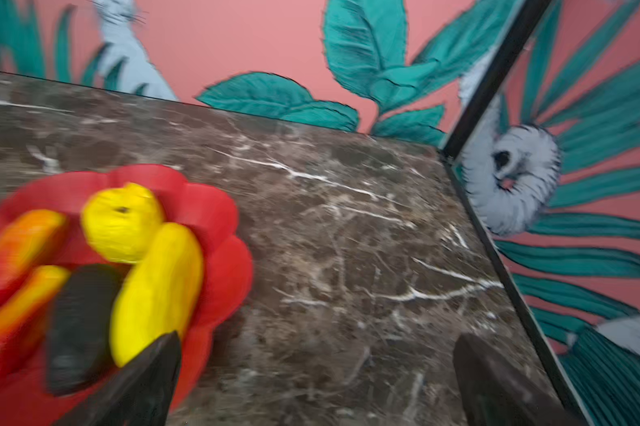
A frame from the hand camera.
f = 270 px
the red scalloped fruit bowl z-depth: 0.182 metres
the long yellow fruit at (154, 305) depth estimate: 0.195 metres
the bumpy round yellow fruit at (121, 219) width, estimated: 0.066 metres
